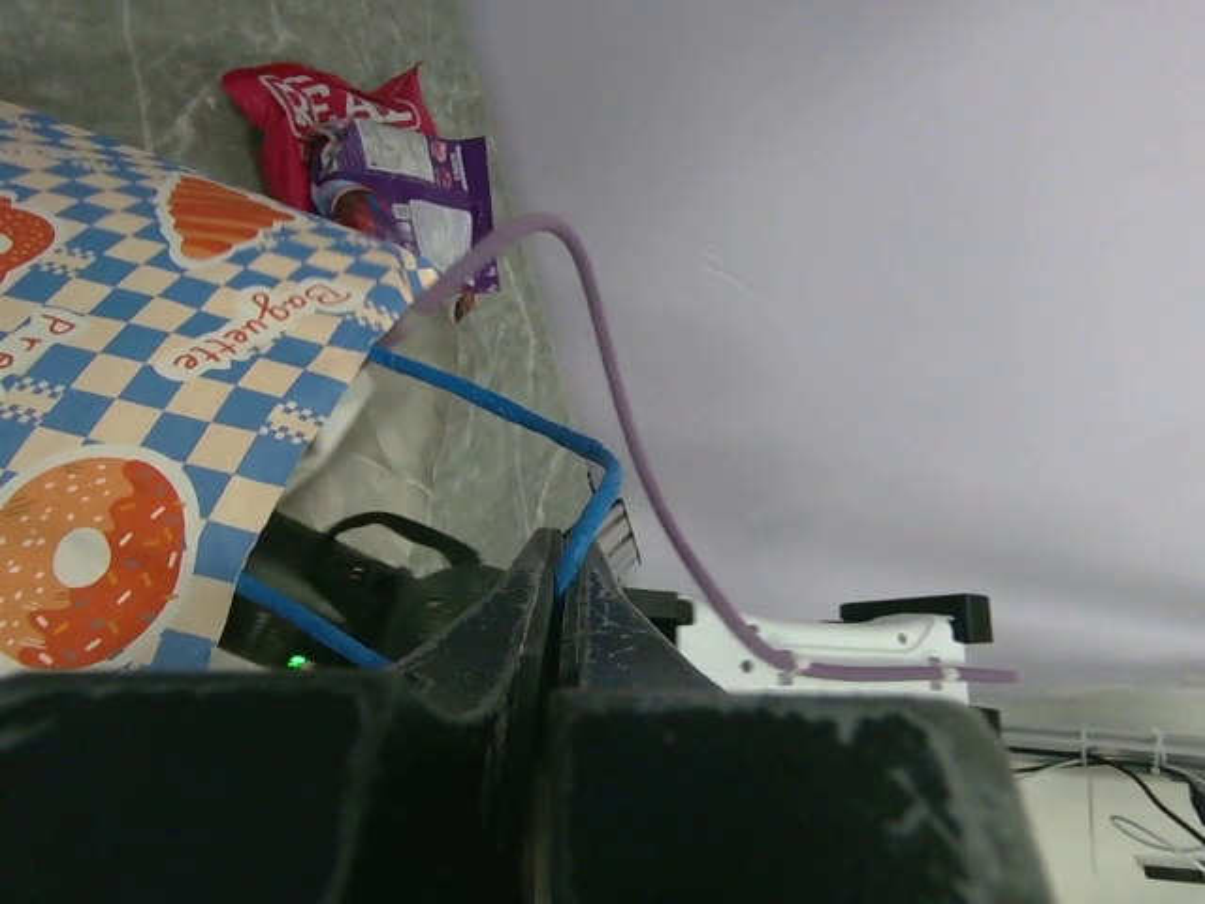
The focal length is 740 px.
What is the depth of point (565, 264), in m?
0.864
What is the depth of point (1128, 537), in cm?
72.7
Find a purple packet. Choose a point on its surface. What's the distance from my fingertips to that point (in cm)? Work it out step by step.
Where the fingertips would meet: at (606, 550), depth: about 14.9 cm
Purple packet: at (428, 179), depth: about 58.3 cm
Ahead = object depth - fingertip depth = 58.3 - 14.9 = 43.4 cm
Right of the fingertips: about -13.8 cm
Down from the fingertips: about -23.9 cm
Total distance = sqrt(ahead^2 + right^2 + down^2) = sqrt(43.4^2 + (-13.8)^2 + (-23.9)^2) = 51.4 cm
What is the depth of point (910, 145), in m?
0.670
